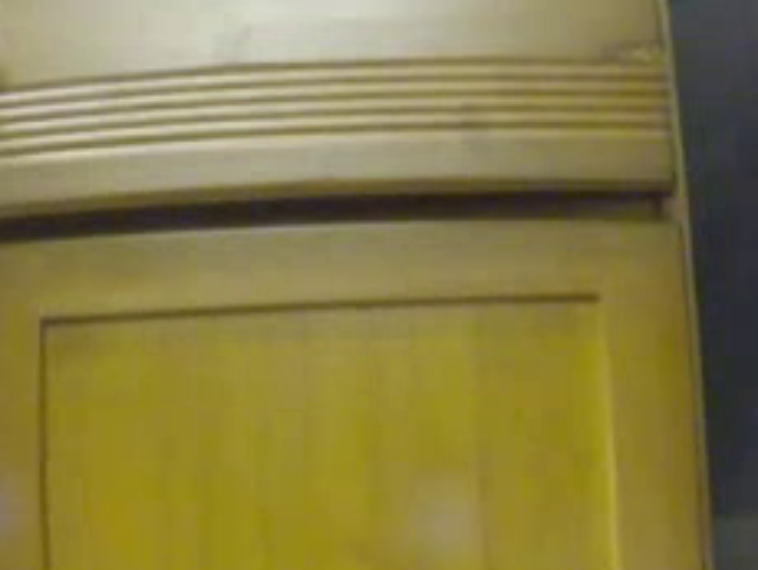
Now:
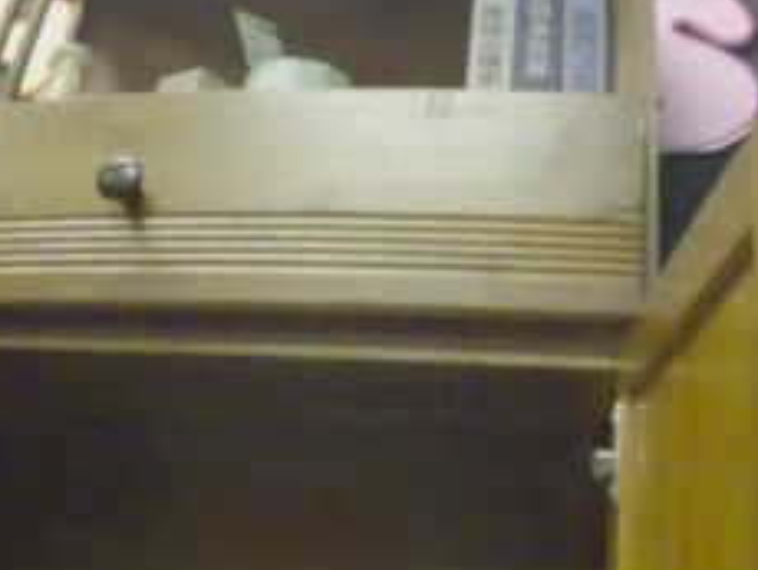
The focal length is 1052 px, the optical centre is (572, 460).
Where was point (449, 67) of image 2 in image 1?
out of view
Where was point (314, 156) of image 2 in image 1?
out of view
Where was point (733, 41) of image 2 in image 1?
out of view
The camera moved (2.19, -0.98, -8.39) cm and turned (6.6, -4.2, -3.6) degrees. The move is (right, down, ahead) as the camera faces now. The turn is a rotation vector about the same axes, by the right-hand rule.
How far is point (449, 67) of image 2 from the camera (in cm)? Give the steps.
In image 1: out of view, so can't triangulate
Estimated depth ≈ 91.3 cm
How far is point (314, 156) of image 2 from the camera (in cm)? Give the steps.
In image 1: out of view, so can't triangulate
Estimated depth ≈ 52.1 cm
